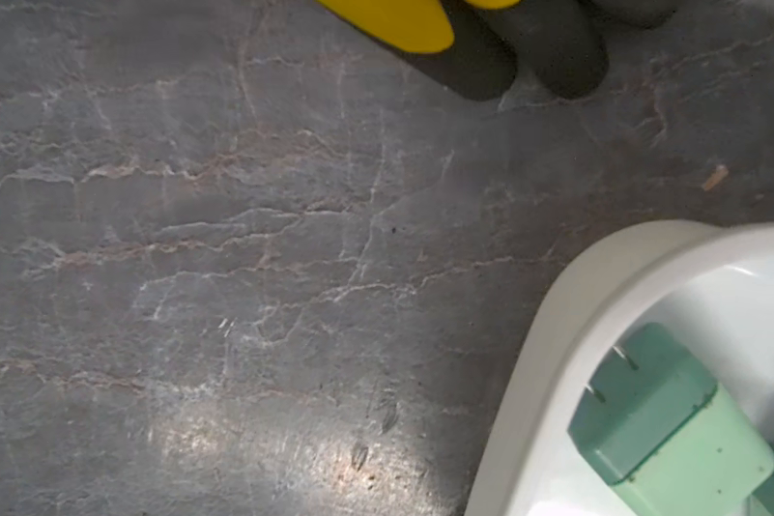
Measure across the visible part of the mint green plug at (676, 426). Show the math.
True size ≈ 3.9 cm
Endpoints: (612, 487), (719, 386)
Size in the image = √((719 - 612)² + (487 - 386)²) = 147 px
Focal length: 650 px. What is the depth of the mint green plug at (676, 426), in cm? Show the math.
Distance = focal length · true size / size in the image = 650 · 3.9 / 147 = 17.2 cm
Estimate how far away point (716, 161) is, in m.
0.192
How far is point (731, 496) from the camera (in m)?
0.184
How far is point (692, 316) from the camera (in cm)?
19.8
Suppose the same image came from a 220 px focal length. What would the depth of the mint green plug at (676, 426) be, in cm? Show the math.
Distance = focal length · true size / size in the image = 220 · 3.9 / 147 = 5.8 cm
